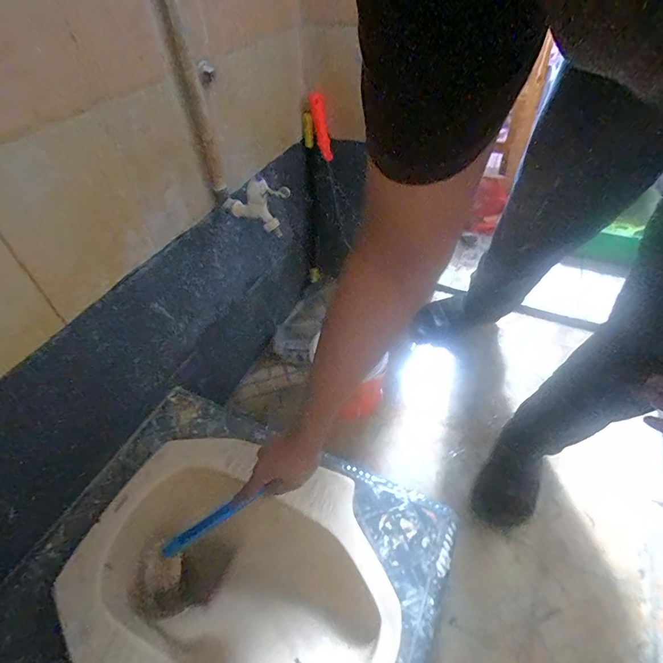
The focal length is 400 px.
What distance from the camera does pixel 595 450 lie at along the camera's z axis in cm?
98.8

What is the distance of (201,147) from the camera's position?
2.558 feet

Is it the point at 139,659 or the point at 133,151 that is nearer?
the point at 139,659

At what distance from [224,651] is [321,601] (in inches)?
5.98

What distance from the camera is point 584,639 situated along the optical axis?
726 millimetres

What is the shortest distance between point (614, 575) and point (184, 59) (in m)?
1.263

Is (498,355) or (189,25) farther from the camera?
(498,355)

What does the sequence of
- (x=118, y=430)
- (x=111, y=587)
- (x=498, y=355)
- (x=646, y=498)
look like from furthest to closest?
(x=498, y=355), (x=646, y=498), (x=118, y=430), (x=111, y=587)

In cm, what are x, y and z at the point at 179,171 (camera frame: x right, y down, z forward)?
(-28.6, -29.9, 74.1)

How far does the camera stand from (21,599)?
600mm

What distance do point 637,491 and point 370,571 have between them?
2.401ft

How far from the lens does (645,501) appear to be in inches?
35.59

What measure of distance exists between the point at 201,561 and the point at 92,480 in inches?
10.28

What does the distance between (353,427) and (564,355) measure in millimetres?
712

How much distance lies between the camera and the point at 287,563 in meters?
0.657

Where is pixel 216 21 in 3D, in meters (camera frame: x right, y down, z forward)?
(-0.207, -0.556, 0.710)

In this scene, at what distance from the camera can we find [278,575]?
64.7 centimetres

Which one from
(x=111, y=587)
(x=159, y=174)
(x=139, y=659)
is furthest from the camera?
(x=159, y=174)

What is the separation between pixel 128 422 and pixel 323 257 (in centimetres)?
77.1

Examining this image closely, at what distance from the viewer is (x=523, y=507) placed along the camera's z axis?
0.900 metres

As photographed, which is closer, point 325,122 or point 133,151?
point 133,151

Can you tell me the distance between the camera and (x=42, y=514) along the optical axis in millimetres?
685

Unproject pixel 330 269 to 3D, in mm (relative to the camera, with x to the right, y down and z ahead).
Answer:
(-3, -211, 1337)
